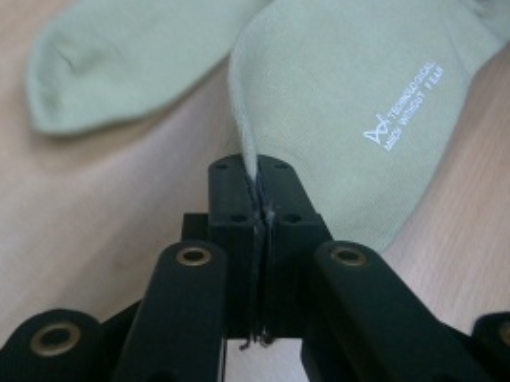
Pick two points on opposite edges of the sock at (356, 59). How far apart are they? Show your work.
Real size ≈ 7.8 cm
Edges: (266, 9), (457, 115)
Size in the image = √((457 - 266)² + (115 - 9)²) = 218 px
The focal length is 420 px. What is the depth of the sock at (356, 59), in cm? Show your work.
Depth = focal length · real size / size in the image = 420 · 7.8 / 218 = 15.0 cm
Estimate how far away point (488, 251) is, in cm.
17.5
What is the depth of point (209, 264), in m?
0.071
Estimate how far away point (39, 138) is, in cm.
16.6
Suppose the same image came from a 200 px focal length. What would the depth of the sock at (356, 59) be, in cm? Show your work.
Depth = focal length · real size / size in the image = 200 · 7.8 / 218 = 7.2 cm
